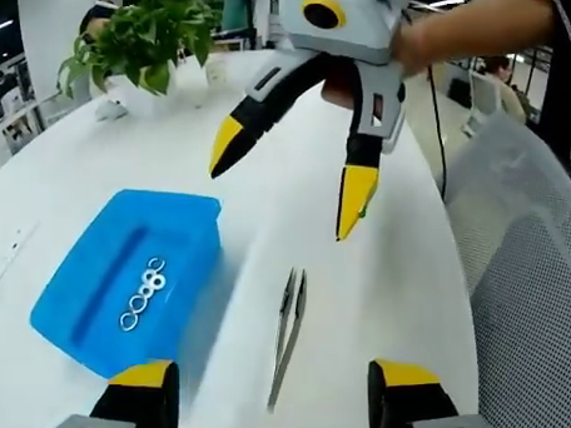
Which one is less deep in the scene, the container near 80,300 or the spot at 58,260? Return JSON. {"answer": "container near 80,300"}
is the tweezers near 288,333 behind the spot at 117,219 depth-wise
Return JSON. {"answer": false}
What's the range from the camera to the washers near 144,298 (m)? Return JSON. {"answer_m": 0.20}
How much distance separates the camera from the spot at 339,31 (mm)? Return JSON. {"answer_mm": 139}
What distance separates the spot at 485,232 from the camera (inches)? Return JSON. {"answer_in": 11}
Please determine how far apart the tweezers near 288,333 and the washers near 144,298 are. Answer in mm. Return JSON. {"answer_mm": 128}
